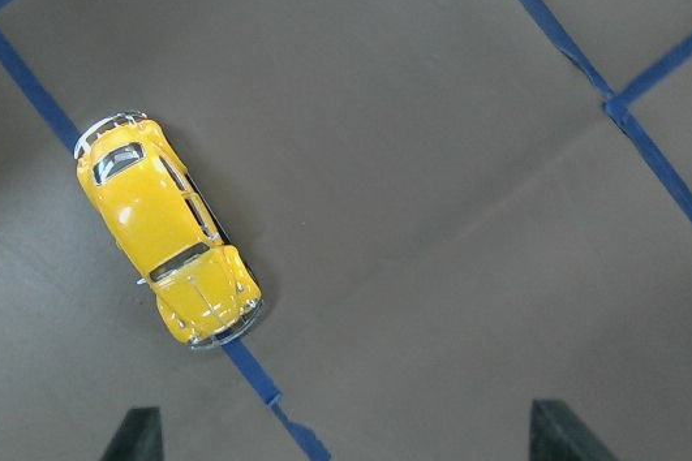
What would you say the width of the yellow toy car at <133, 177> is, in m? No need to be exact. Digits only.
0.04

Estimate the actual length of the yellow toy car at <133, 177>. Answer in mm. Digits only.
133

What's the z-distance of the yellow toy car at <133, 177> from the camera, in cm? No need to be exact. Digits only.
28

